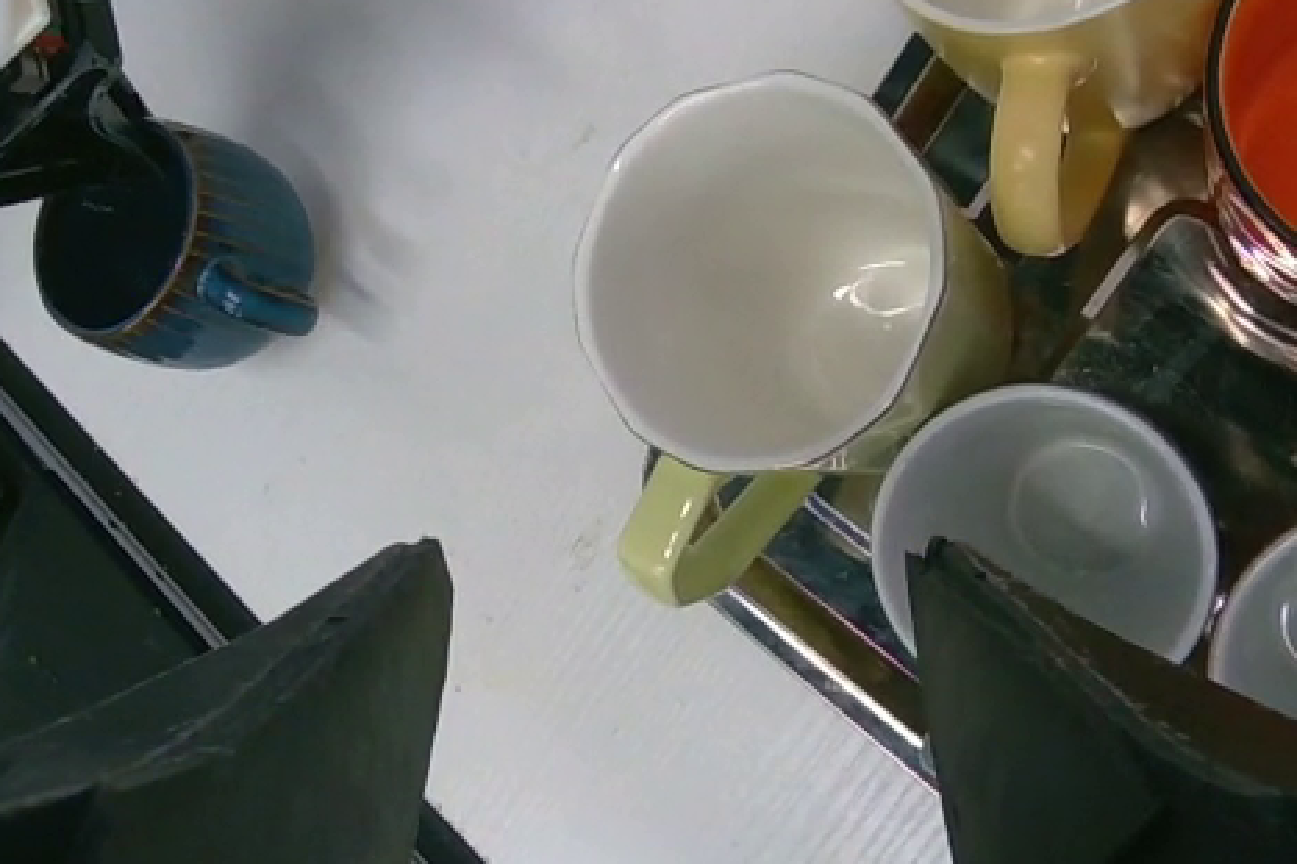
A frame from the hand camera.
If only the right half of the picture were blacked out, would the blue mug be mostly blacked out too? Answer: no
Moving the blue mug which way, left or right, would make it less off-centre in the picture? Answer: right
